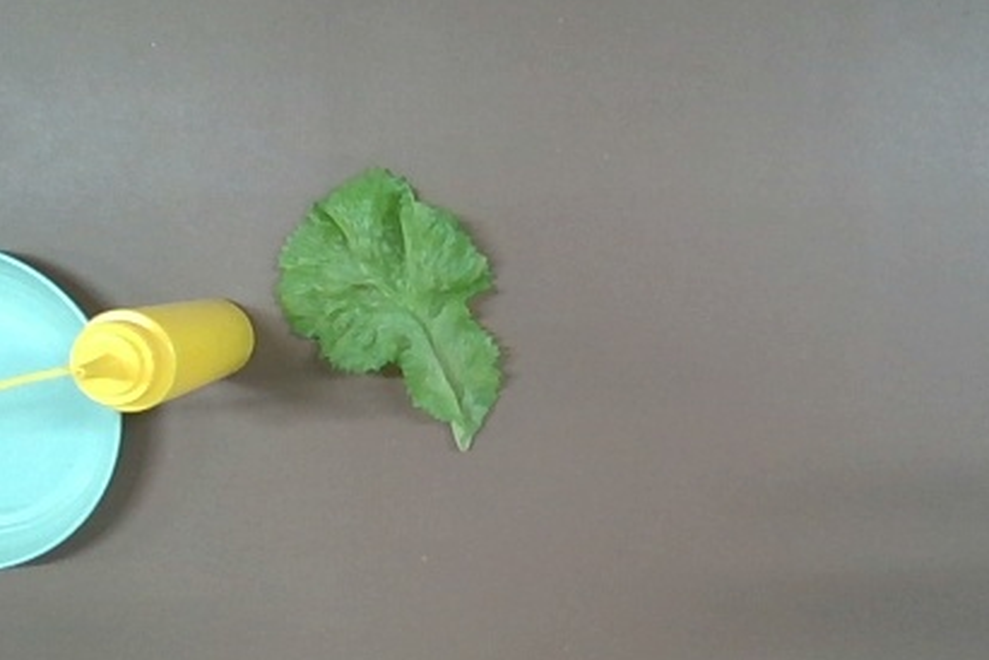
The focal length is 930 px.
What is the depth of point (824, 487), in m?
0.58
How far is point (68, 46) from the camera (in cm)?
53.8
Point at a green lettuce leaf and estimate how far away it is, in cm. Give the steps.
Location: (383, 273)
Edges: (300, 222), (502, 371)
Size in pixels = sqrt((502 - 300)^2 + (371 - 222)^2) = 251 px
Actual size ≈ 14.8 cm
Distance from the camera = focal length * actual size / size in pixels = 930 * 14.8 / 251 = 54.8 cm
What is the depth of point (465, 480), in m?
0.58
